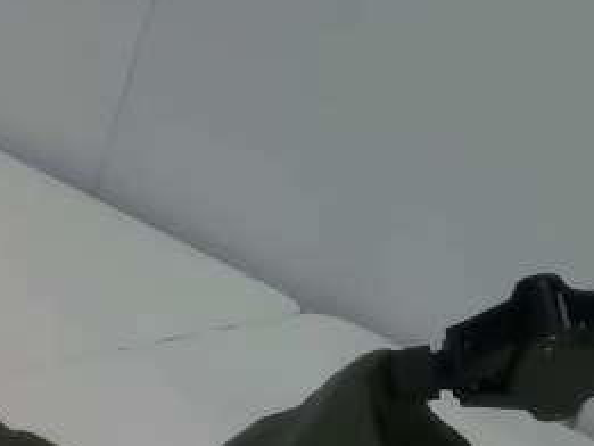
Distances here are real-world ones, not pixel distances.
From the point at x=342, y=358, how far is the point at x=48, y=410? Answer: 25.9 cm
What's the length of the vector from the point at x=42, y=281 to the point at x=467, y=158? Answer: 28.9 cm
Is the gap between the camera and the point at x=48, y=410 smaller than 40 cm? Answer: no
Give the depth of the point at x=347, y=267 relative to the camera. Answer: 94.6 cm
Camera-to-point at x=42, y=281 range? Answer: 79.2 cm
